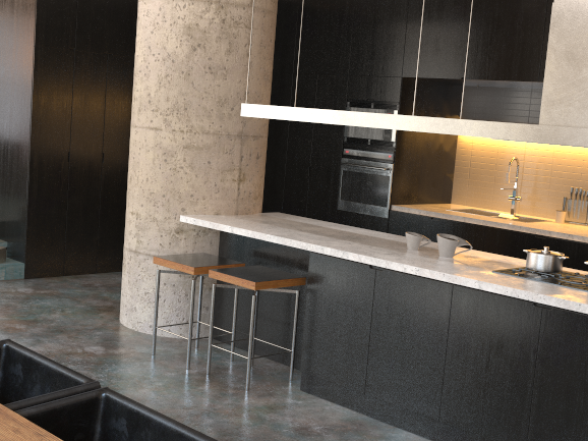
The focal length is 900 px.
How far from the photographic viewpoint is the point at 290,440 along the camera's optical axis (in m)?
4.87

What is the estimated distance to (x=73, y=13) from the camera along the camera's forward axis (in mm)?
8483

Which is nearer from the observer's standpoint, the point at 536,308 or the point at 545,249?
the point at 536,308

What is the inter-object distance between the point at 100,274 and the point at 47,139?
147cm

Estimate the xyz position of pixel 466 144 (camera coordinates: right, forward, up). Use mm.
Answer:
(1770, 9269, 783)

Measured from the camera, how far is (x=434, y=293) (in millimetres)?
4985

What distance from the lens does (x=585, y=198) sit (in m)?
8.37

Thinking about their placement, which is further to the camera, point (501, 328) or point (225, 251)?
point (225, 251)

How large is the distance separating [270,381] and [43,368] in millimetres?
2629

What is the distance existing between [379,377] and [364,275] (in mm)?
601

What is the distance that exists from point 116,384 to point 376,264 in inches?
70.3

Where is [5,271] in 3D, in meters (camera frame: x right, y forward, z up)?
(-2.67, 8.35, -0.47)

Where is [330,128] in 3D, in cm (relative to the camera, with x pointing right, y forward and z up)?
(37, 923, 94)

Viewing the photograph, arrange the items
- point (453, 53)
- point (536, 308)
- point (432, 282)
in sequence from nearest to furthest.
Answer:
point (536, 308), point (432, 282), point (453, 53)

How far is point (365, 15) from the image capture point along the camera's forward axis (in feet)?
29.1

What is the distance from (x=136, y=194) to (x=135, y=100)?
72cm

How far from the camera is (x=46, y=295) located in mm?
7884

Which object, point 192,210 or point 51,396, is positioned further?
point 192,210

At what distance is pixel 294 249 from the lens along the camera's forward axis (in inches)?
245

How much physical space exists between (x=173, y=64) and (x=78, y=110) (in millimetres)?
2375

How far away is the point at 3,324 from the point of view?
22.3 feet

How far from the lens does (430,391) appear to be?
502 cm

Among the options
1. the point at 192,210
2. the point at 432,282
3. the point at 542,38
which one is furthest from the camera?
the point at 542,38
